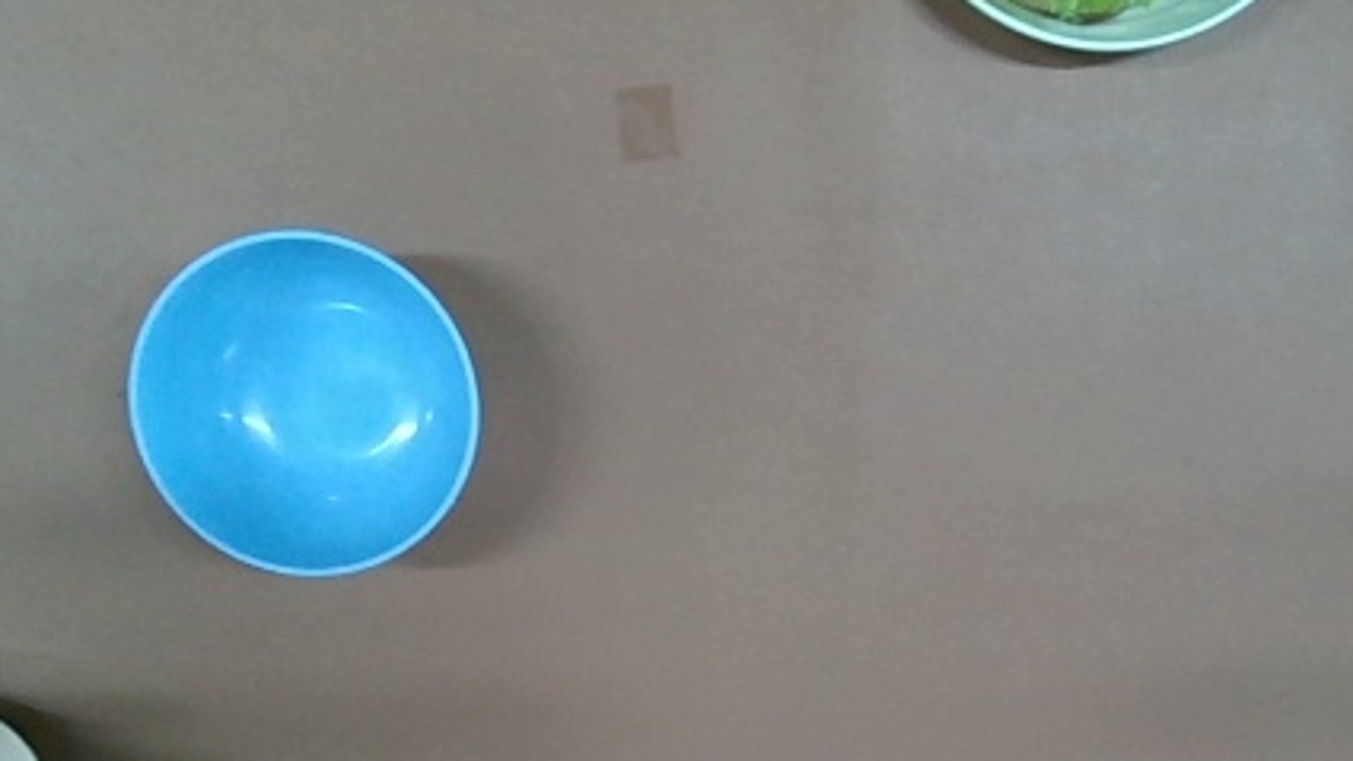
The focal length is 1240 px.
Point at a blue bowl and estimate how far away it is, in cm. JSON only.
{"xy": [300, 377], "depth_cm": 52.9}
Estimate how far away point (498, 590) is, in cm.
56.1
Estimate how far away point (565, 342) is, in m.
0.541
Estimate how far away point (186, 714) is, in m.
0.567
